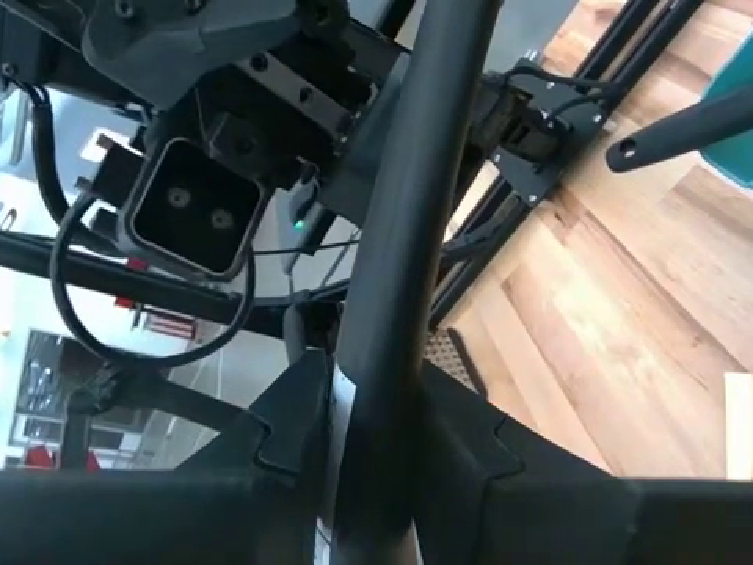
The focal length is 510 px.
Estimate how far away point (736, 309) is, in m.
0.39
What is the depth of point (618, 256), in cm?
50.1
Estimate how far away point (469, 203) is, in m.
0.74
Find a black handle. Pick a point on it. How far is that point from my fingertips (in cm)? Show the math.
Where the fingertips would meet: pixel (369, 372), depth ≈ 10.9 cm
Black handle: pixel (723, 116), depth ≈ 31.1 cm
Forward = object depth − fingertip depth = 31.1 − 10.9 = 20.2 cm
Right of the fingertips ≈ 24.0 cm
Down from the fingertips ≈ -12.3 cm
Straight-line distance = √(forward² + right² + down²) = √(20.2² + 24.0² + (-12.3)²) = 33.7 cm
